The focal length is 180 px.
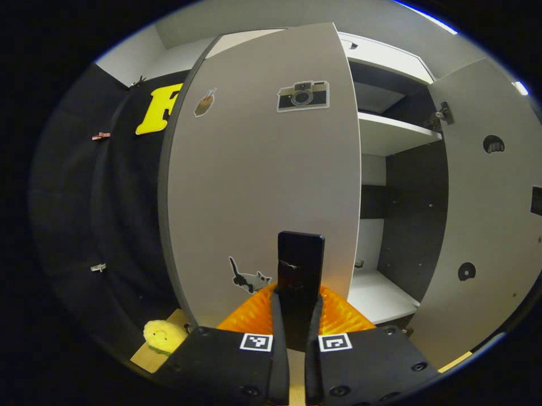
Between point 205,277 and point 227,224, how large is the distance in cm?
7.8

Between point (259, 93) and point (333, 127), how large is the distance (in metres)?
0.085

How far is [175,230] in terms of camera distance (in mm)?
176

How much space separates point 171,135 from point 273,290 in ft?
0.674

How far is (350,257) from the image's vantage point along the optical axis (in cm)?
13.7

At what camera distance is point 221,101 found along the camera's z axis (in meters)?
0.160

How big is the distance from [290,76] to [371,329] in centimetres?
23.8

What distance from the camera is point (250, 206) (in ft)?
0.516

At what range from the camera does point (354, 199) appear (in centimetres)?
13.5

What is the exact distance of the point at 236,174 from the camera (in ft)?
0.519

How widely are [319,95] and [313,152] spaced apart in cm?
6.9

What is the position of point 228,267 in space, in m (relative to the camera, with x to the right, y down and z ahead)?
(-0.044, 0.072, 0.167)

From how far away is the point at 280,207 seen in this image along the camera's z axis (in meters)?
0.150

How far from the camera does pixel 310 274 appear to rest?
0.349ft

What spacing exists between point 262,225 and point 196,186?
79 mm

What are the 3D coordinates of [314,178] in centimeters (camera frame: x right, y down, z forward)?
(3.5, -2.3, 14.2)

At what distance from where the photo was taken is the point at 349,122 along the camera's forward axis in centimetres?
13.3

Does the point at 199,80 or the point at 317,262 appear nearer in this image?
the point at 317,262

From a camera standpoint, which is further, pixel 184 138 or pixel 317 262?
pixel 184 138

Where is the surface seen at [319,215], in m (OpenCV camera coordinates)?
(0.039, 0.011, 0.142)
